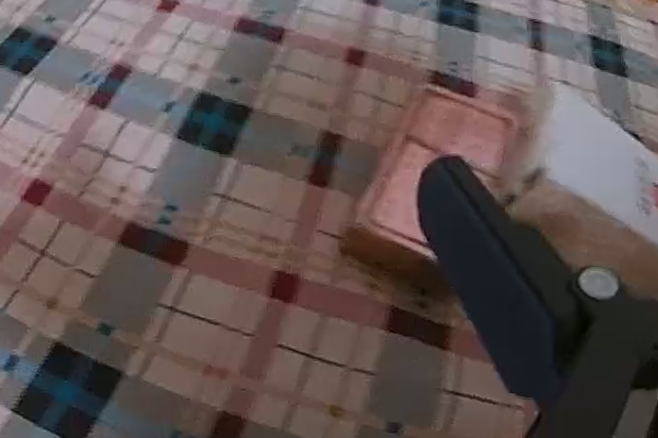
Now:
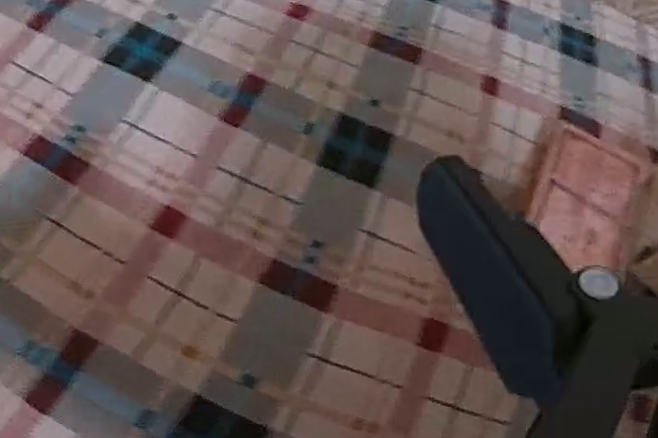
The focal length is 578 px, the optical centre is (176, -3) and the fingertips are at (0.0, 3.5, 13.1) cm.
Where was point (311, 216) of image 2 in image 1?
[169, 184]
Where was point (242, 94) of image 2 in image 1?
[108, 81]
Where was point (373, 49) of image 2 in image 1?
[238, 33]
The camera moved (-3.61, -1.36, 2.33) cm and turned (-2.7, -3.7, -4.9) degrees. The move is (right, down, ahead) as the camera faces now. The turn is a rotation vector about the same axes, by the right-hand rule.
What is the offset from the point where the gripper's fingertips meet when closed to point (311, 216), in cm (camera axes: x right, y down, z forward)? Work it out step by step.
Match in image 1: (169, 184)
Lens distortion: too large to triangulate
Depth ≈ 16.0 cm
Right of the camera ≈ 4.0 cm
Down from the camera ≈ 6.5 cm
From the fingertips = (right, down, depth) − fingertips = (4.0, 6.5, 16.0) − (0.0, 3.5, 13.1) = (4.0, 3.0, 2.9) cm
Between the fingers? no
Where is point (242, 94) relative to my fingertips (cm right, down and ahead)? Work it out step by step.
Match in image 1: (108, 81)
Lens distortion: small
Without the rotation = (108, 81) rotated by (2.7, 3.7, 4.9) degrees = (140, 49)
Parallax in x = 140 − 242 = -102 px
Pixels from centre = 140 − 176 = -36 px
Depth = (focal length × move right − pixels from centre × move ahead) ÷ parallax = (578 × (-3.61) − (-36) × 2.33) ÷ (-102) = (-2086.58 − (-83.88)) ÷ (-102) = -2002.7 ÷ (-102) = 19.6 cm
Right of the camera = (x − centre x) × depth ÷ focal length = (242 − 176) × 19.6 ÷ 578 = 2.2 cm
Down from the camera = (y − centre y) × depth ÷ focal length = (94 − (-3)) × 19.6 ÷ 578 = 3.3 cm
From the fingertips = (right, down, depth) − fingertips = (2.2, 3.3, 19.6) − (0.0, 3.5, 13.1) = (2.2, -0.2, 6.5) cm
Between the fingers? no
